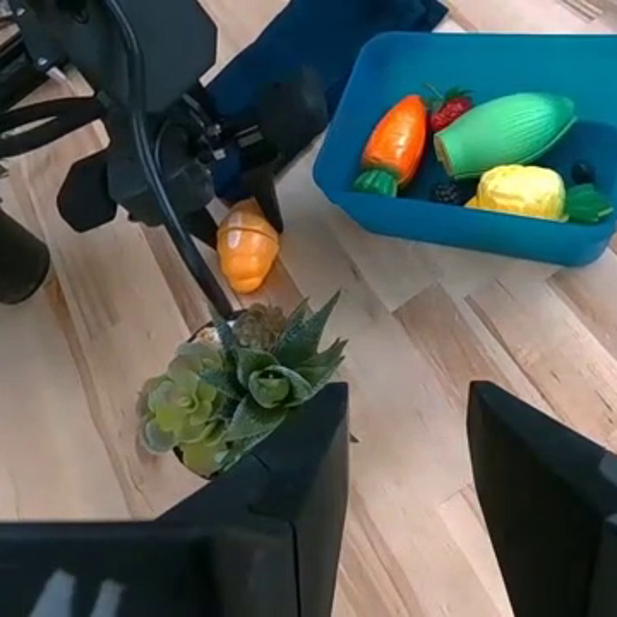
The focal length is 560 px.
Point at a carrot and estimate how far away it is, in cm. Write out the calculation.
Pixel: (395, 144)
Edges: (371, 138), (422, 152)
Span in the image = sqrt((422 - 371)**2 + (152 - 138)**2) = 53 px
Actual span ~ 3.7 cm
Depth = focal length * actual span / span in the image = 560 * 3.7 / 53 = 39.1 cm
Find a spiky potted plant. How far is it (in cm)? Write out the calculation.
Pixel: (251, 369)
Edges: (155, 452), (310, 313)
Span in the image = sqrt((310 - 155)**2 + (452 - 313)**2) = 208 px
Actual span ~ 11.6 cm
Depth = focal length * actual span / span in the image = 560 * 11.6 / 208 = 31.2 cm
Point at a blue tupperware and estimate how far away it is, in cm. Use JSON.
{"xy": [588, 67], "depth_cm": 34.0}
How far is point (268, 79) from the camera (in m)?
0.478
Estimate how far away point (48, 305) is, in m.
0.479
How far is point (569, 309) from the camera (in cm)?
34.0
